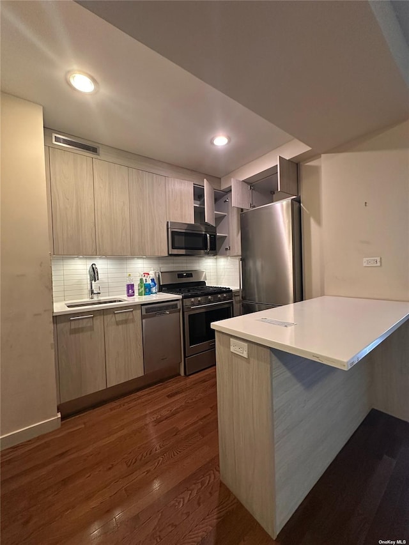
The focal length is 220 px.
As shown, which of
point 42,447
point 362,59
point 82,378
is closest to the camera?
point 362,59

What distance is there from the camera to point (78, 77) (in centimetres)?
145

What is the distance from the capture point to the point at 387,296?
1729 millimetres

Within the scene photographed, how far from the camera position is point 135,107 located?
1.74 metres

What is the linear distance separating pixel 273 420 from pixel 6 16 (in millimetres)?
2325

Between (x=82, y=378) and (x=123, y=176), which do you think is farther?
(x=123, y=176)

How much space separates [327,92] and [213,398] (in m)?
2.51

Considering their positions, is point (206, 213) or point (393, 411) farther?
point (206, 213)

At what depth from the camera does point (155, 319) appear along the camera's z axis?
2318 millimetres

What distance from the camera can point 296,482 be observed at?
1065mm

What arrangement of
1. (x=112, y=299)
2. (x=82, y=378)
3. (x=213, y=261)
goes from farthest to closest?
(x=213, y=261) → (x=112, y=299) → (x=82, y=378)

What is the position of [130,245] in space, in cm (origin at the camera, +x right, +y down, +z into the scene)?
(-84, -31, 247)

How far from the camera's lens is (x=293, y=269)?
8.04ft

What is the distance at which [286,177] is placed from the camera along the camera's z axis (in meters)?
2.32

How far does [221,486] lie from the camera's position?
47.6 inches

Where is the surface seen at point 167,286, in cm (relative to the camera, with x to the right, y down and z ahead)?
(-52, 20, 303)

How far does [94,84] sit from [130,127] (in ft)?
1.68

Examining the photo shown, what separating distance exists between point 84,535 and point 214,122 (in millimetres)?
2829

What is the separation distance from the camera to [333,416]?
1.35 metres

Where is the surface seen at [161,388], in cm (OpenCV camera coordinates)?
(-46, 123, 228)

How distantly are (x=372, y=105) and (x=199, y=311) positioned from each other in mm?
2319

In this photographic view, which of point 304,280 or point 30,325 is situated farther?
point 304,280

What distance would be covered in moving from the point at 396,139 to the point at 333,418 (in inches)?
80.9
